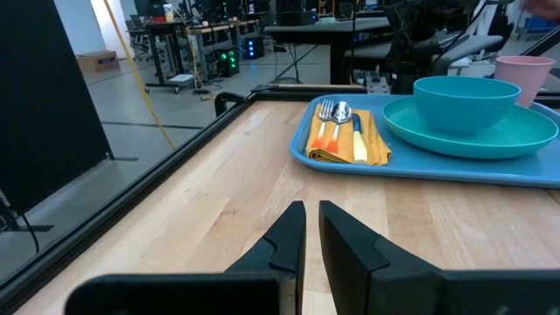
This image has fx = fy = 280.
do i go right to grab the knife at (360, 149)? Yes.
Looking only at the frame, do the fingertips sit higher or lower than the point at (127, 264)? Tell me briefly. In the frame, the fingertips appear higher than the point at (127, 264).
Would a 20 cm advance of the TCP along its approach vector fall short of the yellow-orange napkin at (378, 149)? Yes.
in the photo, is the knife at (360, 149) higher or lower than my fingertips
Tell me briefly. In the photo, the knife at (360, 149) appears higher than the fingertips.
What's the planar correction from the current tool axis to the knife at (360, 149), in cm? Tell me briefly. Go 10.9 cm right and 7.6 cm down.
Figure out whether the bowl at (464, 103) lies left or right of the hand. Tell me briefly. Hmm, right.
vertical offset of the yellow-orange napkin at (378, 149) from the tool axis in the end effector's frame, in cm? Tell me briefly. Move the gripper 7.6 cm down.
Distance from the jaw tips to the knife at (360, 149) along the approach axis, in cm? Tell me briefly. Still 31.7 cm.
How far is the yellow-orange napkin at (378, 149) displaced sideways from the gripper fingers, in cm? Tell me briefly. Should be 13.6 cm right.
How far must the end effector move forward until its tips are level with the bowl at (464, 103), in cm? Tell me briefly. Close to 30.7 cm.
